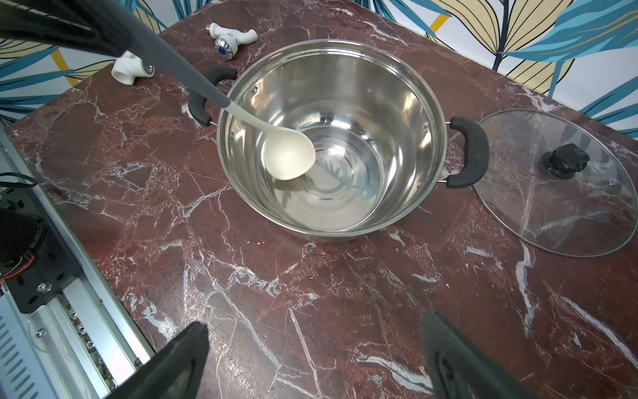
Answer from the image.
Lining up the fingers on the pot at column 337, row 90 means moving them 3.4 cm right and 6.9 cm up.
The forward distance from the fingertips along the approach axis to the pot at column 337, row 90 is 31.5 cm.
